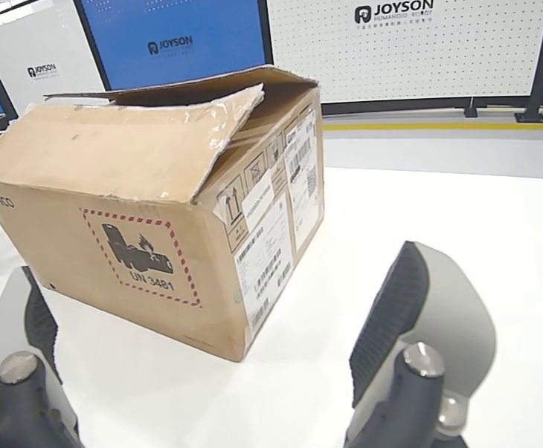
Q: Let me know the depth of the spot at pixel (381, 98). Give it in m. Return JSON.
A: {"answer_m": 2.4}
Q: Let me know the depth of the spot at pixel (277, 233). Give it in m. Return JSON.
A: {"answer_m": 0.3}
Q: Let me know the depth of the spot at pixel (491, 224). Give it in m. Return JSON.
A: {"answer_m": 0.4}
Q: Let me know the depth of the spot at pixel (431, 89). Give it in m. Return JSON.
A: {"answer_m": 2.3}
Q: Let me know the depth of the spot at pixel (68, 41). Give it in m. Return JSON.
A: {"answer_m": 2.7}
